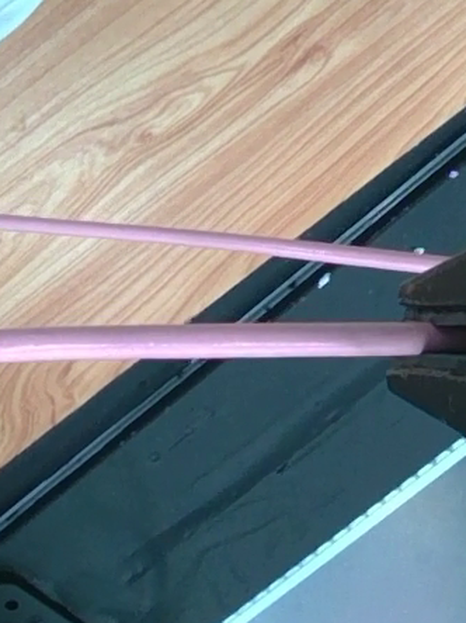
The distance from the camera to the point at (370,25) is 35.4 cm.
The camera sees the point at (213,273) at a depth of 39.1 cm.
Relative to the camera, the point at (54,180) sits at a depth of 36.3 cm.
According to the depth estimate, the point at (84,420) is 41.5 cm from the camera.
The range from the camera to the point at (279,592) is 47.4 cm.
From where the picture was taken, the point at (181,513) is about 44.1 cm away.
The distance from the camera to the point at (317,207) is 38.4 cm.
